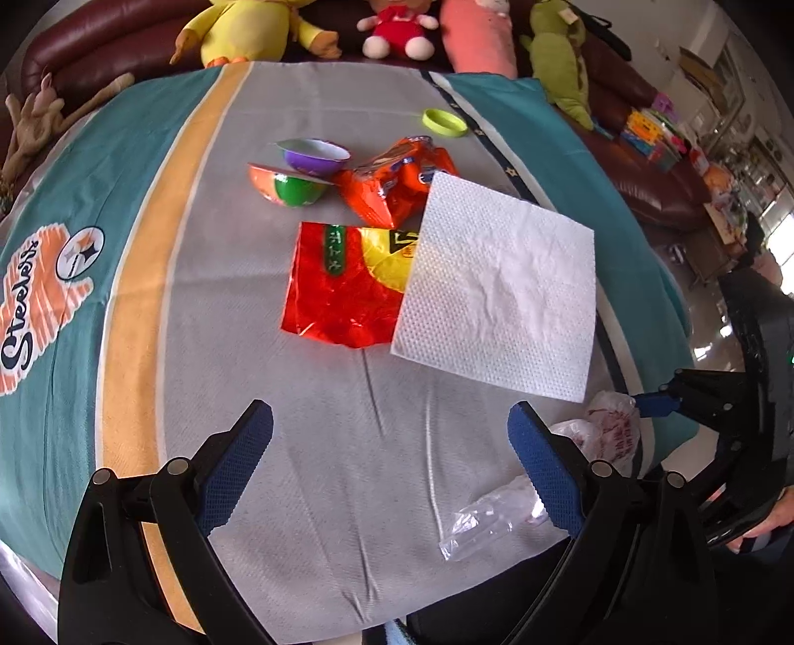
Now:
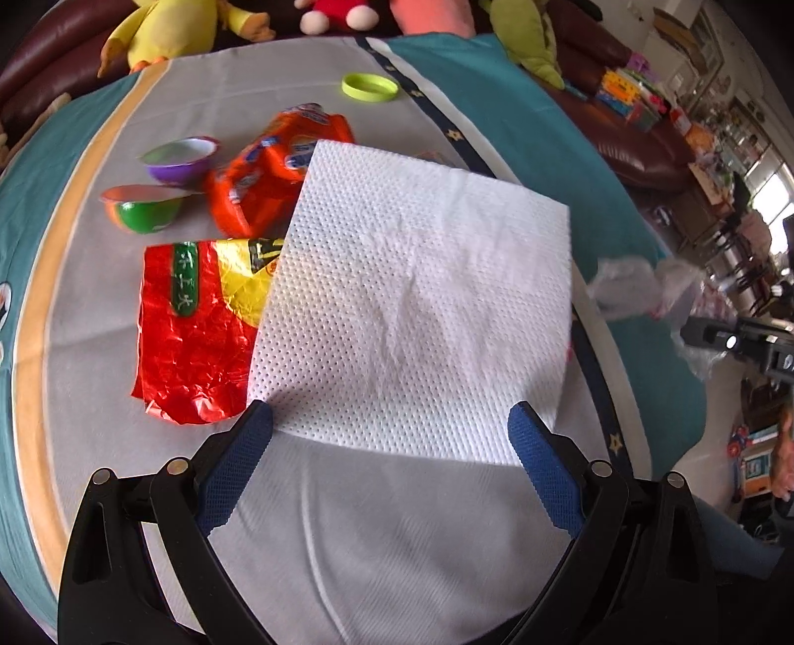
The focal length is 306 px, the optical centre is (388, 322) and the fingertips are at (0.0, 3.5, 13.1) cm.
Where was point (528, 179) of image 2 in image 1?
[564, 212]
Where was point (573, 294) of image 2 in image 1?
[597, 288]
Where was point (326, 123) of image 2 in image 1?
[436, 153]
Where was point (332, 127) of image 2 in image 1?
[441, 157]
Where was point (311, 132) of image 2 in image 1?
[429, 158]
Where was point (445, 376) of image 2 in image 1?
[519, 333]
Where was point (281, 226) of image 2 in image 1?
[410, 223]
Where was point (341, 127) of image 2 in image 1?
[446, 158]
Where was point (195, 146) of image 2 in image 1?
[320, 147]
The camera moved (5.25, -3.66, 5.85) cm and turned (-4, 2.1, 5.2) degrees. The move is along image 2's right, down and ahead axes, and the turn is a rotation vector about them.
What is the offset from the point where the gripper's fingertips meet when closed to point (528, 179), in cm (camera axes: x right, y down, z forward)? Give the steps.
Same point in image 1: (564, 212)
Lens distortion: too large to triangulate
Depth ≈ 22.5 cm
Right of the camera ≈ 12.2 cm
Down from the camera ≈ -12.4 cm
Offset = (right, down, depth) − fingertips = (12.2, -12.4, 22.5) − (0.0, 3.5, 13.1) = (12.2, -15.9, 9.4) cm
If I closed now, would that point be between the fingertips? no
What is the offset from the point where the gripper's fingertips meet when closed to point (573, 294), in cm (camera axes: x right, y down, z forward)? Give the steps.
Same point in image 1: (597, 288)
Lens distortion: too large to triangulate
Depth ≈ 17.9 cm
Right of the camera ≈ 12.5 cm
Down from the camera ≈ -1.9 cm
Offset = (right, down, depth) − fingertips = (12.5, -1.9, 17.9) − (0.0, 3.5, 13.1) = (12.5, -5.4, 4.8) cm
If I closed now, would that point be between the fingertips? no
